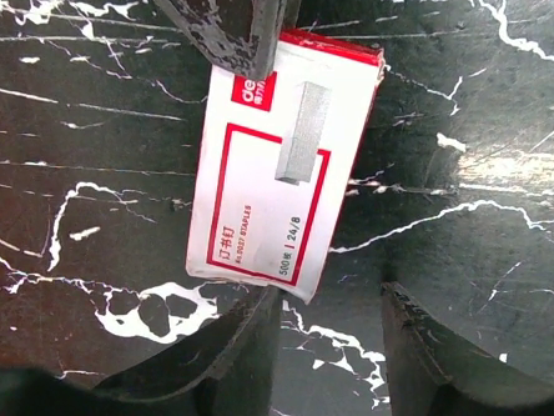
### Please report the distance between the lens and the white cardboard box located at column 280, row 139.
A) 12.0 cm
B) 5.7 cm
A

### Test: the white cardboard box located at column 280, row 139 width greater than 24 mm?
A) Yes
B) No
A

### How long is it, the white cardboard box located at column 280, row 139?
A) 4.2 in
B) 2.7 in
B

